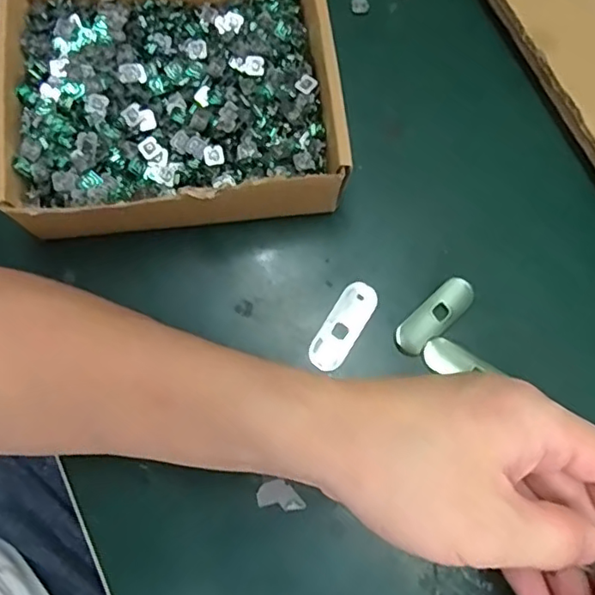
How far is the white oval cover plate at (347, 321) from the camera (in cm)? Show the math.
Edges: (368, 285), (317, 368)
Actual size ≈ 5.0 cm
Size in pixels = √((368 - 317)² + (368 - 285)²) = 97 px
Focal length ≈ 570 px
Distance from the camera = focal length × actual size / size in pixels = 570 × 5.0 / 97 = 29.4 cm
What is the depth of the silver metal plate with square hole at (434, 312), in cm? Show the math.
Edges: (399, 349), (470, 283)
Actual size ≈ 5.0 cm
Size in pixels = √((470 - 399)² + (349 - 283)²) = 97 px
Distance from the camera = focal length × actual size / size in pixels = 570 × 5.0 / 97 = 29.4 cm
